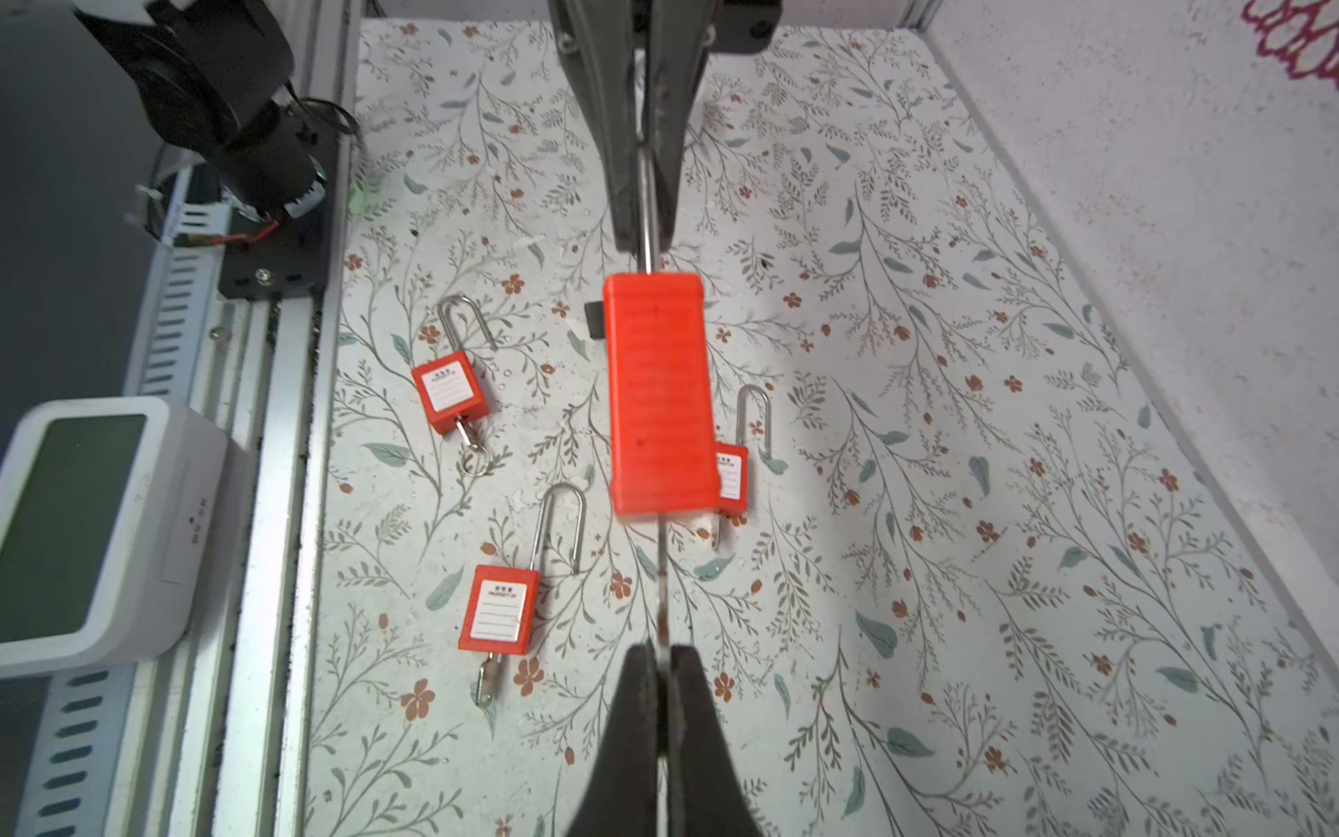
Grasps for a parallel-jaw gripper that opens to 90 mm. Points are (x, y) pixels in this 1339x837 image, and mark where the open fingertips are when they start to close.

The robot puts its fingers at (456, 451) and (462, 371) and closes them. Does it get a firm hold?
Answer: No

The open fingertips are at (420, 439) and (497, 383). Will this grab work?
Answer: Yes

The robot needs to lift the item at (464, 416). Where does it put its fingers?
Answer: [[417, 428], [499, 393]]

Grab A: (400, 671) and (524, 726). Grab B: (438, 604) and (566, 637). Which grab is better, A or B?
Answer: B

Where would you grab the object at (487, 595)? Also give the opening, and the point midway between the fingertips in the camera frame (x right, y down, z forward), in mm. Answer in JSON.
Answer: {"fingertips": [[467, 563], [557, 593]], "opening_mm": 61, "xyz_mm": [-99, 105, 305]}

